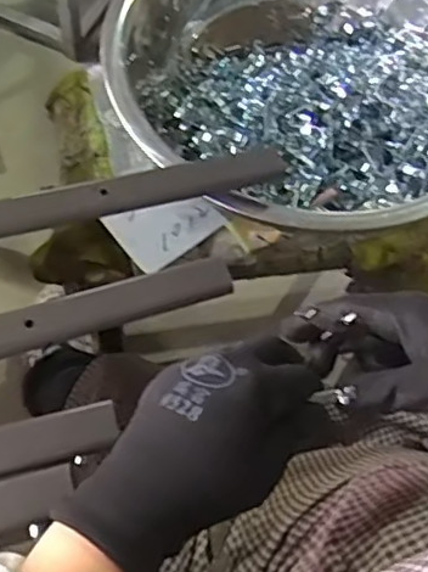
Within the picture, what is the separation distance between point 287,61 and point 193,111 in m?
0.111

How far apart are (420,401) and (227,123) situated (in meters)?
0.352

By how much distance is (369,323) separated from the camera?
16.28 inches

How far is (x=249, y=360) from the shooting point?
369 millimetres

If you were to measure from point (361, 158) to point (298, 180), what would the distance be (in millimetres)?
76

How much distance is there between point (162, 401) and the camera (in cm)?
36.4

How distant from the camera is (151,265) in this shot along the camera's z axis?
25.50 inches

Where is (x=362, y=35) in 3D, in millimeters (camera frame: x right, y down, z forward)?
(165, -276, 756)

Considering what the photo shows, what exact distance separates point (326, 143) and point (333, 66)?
8.2cm

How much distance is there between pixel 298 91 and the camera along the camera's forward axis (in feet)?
2.142

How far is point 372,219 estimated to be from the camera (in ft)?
1.821

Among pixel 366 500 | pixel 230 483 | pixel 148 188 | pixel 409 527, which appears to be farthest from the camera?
pixel 148 188

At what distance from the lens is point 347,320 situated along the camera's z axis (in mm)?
403

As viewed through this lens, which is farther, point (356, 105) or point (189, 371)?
point (356, 105)

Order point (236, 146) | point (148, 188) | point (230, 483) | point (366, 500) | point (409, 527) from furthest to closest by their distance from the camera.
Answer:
point (236, 146)
point (148, 188)
point (366, 500)
point (409, 527)
point (230, 483)

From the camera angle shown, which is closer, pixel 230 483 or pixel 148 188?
pixel 230 483

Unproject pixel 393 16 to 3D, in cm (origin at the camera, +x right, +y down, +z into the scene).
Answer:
(20.2, -30.4, 77.0)

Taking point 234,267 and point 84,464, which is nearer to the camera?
point 84,464

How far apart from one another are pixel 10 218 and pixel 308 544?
0.980ft

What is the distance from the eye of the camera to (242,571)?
1.660 ft

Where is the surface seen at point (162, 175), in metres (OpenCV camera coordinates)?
(-0.039, -0.083, 0.521)

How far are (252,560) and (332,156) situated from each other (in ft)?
1.164

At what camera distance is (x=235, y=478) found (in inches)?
13.31
